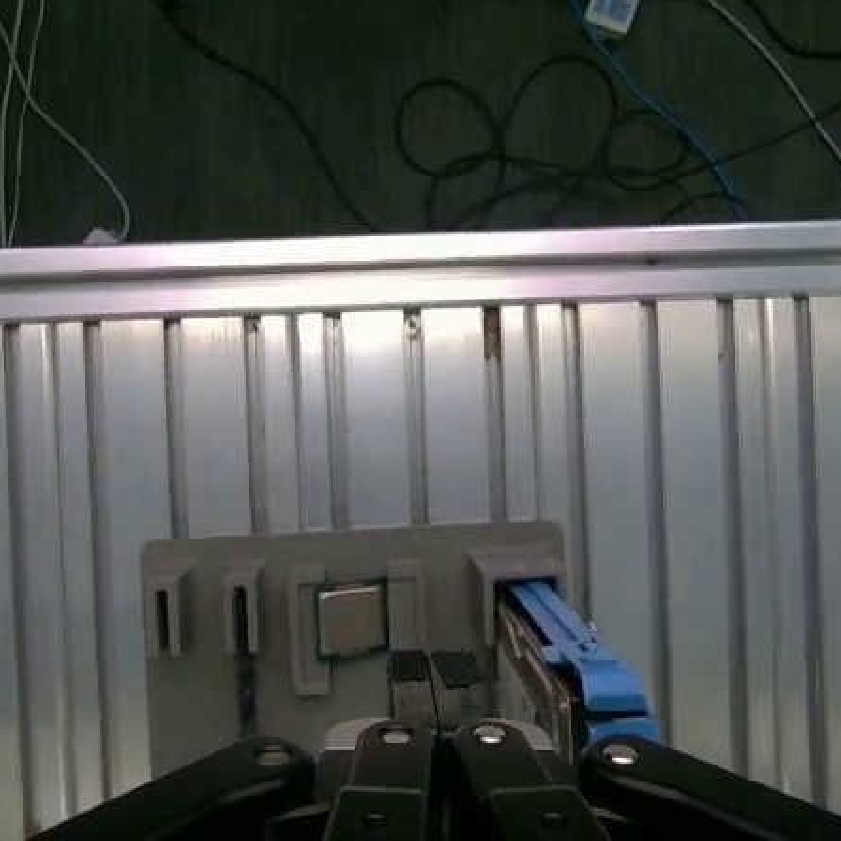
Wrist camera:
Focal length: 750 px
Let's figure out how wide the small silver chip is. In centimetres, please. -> Approximately 3.2 cm.
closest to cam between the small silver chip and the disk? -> The disk is the nearer one.
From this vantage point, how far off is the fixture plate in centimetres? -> The depth is 36.4 cm.
